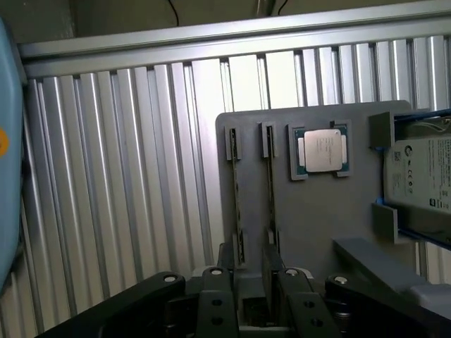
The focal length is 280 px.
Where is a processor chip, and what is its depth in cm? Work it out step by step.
Pixel: (323, 148)
Edges: (322, 130), (326, 171)
Size in the image = sqrt((326 - 322)^2 + (171 - 130)^2) = 41 px
Physical size ≈ 4.2 cm
Depth = focal length * physical size / size in the image = 280 * 4.2 / 41 = 28.7 cm
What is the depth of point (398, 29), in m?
0.294
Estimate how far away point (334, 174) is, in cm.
29.4
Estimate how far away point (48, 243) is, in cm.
30.6
